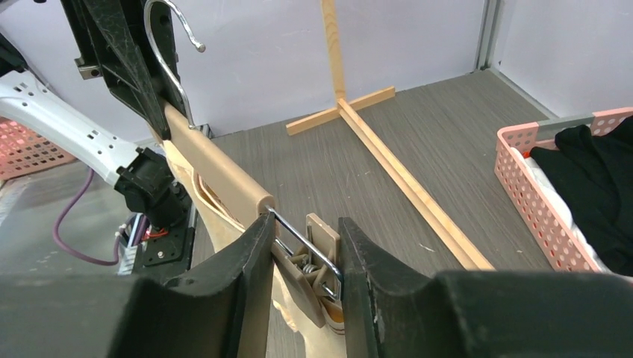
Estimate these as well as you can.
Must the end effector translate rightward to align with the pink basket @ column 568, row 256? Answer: yes
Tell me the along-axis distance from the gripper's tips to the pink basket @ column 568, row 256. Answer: 9.3 cm
